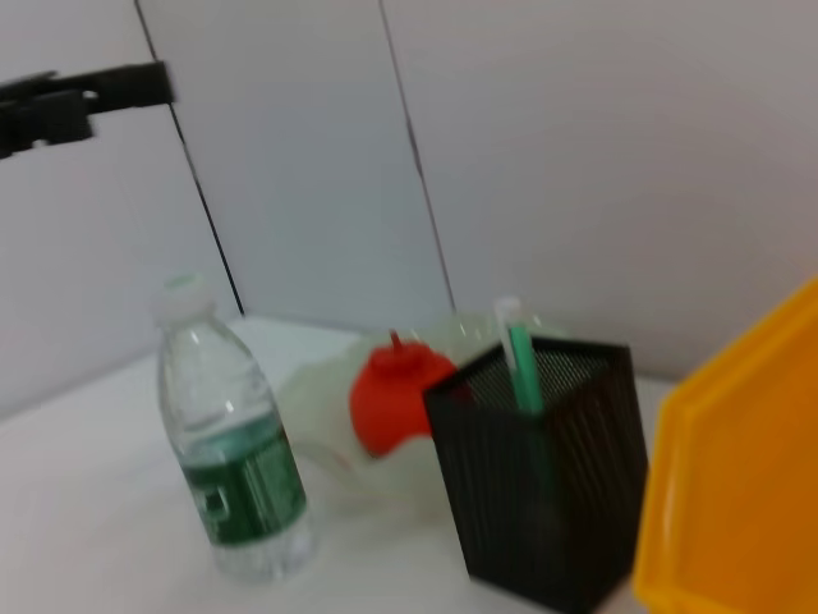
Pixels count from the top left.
What is the true 3D distance from the yellow bin @ x=729, y=537 to the bottle @ x=217, y=403?
Approximately 0.251 meters
The bottle @ x=217, y=403 — how wide is it in reality?
Approximately 0.057 meters
Tell me how long the bottle @ x=217, y=403 is, end to end.
Approximately 0.174 meters
